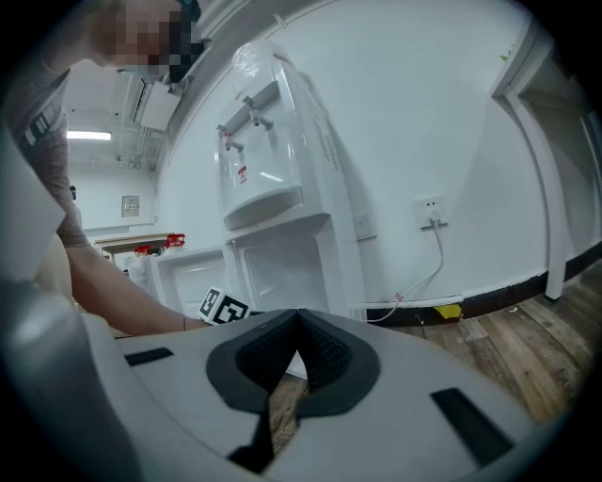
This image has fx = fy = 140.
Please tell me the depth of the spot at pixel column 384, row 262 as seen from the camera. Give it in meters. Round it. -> 0.42 m.
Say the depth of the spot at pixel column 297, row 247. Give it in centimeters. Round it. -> I'd estimate 47 cm.
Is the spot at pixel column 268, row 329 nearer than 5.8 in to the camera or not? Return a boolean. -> true
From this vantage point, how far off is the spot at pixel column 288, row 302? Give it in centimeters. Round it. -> The depth is 50 cm.
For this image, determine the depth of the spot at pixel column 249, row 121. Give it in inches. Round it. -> Somewhere near 13 in.
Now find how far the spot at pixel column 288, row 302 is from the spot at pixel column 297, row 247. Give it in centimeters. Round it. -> The distance is about 22 cm.
